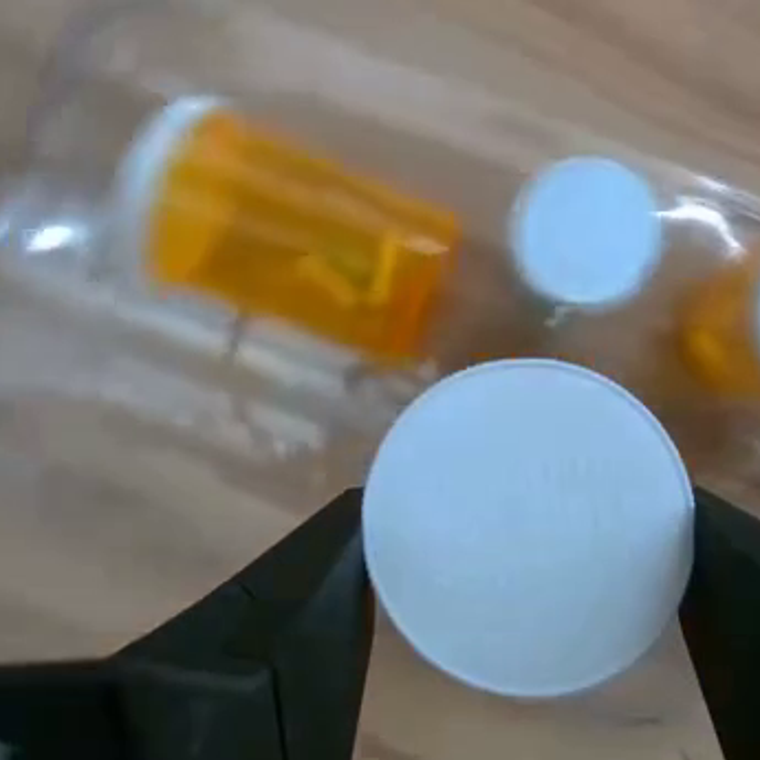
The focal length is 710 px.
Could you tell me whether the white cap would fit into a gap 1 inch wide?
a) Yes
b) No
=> b) No
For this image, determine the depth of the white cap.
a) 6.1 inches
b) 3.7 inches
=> b) 3.7 inches
